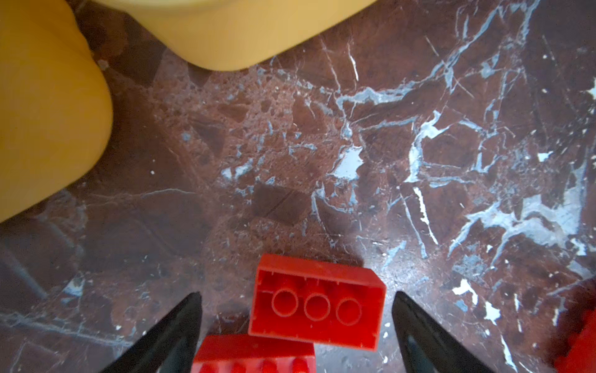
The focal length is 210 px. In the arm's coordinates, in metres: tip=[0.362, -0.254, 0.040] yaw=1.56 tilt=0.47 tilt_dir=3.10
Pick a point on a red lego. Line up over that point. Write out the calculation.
Red lego: at (319, 302)
Spot straight below the gripper: (294, 294)
Offset right in the picture ≈ 0.013 m
Offset up in the picture ≈ -0.006 m
Picture right, in the arm's axes = (cos(yaw), sin(yaw)) = (cos(1.56), sin(1.56)) = (0.011, 1.000)
Picture up, in the arm's axes = (-sin(yaw), cos(yaw)) = (-1.000, 0.011)
Move = offset right × picture right + offset up × picture up = 0.013 × (0.011, 1.000) + (-0.006) × (-1.000, 0.011) = (0.006, 0.013) m
Goal = tip + move = (0.362, -0.254) + (0.006, 0.013) = (0.368, -0.241) m
Length of the move = √(0.006² + 0.013²) = 0.014 m
Lined up to begin with (within 0.02 m)? 0.014 < 0.02, so yes
